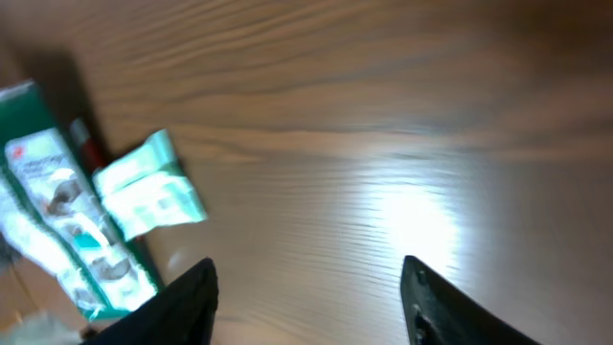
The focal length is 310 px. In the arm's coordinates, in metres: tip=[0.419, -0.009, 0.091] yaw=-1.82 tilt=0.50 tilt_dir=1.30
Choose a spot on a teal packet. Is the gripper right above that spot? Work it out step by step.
Teal packet: pixel (144, 186)
Going straight down, the gripper lands at: (390, 169)
Gap right in the picture ≈ -0.215 m
Gap up in the picture ≈ -0.059 m
Picture right, in the arm's axes = (cos(yaw), sin(yaw)) = (cos(-1.82), sin(-1.82)) = (-0.247, -0.969)
Picture up, in the arm's axes = (-sin(yaw), cos(yaw)) = (0.969, -0.247)
Move = gap right × picture right + gap up × picture up = -0.215 × (-0.247, -0.969) + (-0.059) × (0.969, -0.247) = (-0.004, 0.223) m
Goal = tip + move = (0.419, -0.009) + (-0.004, 0.223) = (0.415, 0.214) m
Distance to move = √((-0.004)² + 0.223²) = 0.223 m
Lined up (within 0.02 m)? 0.223 ≥ 0.02, so no
